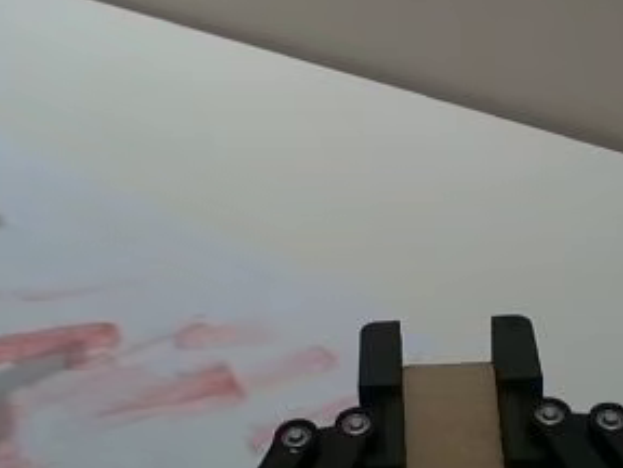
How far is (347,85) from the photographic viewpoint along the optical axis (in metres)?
0.44

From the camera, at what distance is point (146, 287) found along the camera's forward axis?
1.040 ft

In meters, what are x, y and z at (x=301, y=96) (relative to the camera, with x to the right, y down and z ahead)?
(-0.004, -0.069, 0.424)

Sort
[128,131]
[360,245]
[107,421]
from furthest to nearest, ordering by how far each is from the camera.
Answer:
[128,131], [360,245], [107,421]

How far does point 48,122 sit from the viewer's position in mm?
401

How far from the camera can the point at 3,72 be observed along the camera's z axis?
0.44m

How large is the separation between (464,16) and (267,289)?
0.18 m

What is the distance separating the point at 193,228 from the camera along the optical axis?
0.34 m

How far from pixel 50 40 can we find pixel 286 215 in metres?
0.20

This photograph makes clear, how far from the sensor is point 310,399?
0.28 meters

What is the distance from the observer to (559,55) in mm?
400

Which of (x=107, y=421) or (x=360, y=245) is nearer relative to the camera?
(x=107, y=421)

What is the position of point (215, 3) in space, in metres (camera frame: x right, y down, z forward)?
(-0.055, -0.132, 0.484)

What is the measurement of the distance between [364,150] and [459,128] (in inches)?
1.99

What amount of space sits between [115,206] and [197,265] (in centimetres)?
5.0

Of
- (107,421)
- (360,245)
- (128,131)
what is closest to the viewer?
(107,421)

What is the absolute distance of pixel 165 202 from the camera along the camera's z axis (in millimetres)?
356

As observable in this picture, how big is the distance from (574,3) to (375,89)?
110 millimetres

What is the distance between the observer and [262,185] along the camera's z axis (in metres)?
0.37

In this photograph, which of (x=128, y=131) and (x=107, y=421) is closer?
(x=107, y=421)

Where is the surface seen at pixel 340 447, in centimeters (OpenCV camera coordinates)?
(0.5, 3.5, 14.5)

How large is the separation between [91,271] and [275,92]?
147mm
